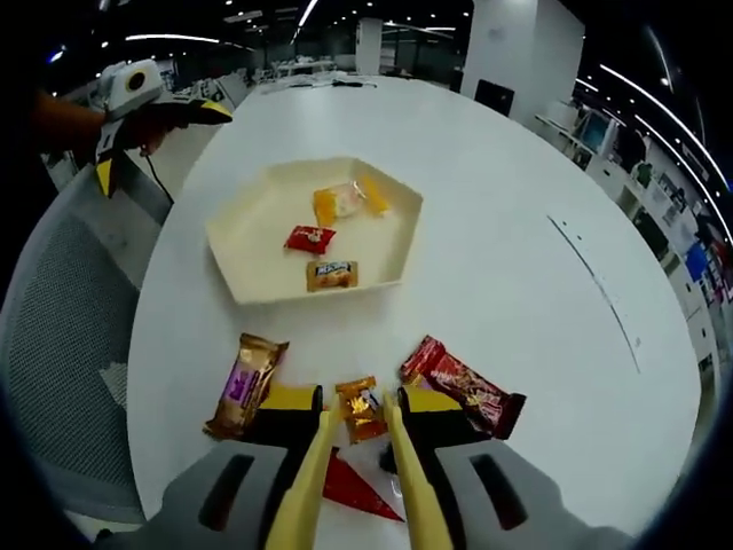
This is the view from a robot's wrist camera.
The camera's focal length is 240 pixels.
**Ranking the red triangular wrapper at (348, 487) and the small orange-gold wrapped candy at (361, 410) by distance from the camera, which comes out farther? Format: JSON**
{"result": "small orange-gold wrapped candy"}

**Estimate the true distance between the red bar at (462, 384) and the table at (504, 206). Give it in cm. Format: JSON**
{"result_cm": 27.3}

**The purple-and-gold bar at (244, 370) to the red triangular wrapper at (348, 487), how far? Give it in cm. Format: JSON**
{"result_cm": 9.9}

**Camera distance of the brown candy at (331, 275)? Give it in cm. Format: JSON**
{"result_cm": 19.3}

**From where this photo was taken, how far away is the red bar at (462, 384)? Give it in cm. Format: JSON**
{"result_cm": 14.5}

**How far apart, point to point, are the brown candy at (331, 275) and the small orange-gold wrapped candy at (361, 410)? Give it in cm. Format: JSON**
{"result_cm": 10.5}

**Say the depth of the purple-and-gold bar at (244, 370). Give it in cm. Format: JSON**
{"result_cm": 13.9}

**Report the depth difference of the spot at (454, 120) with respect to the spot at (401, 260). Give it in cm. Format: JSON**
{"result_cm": 37.3}

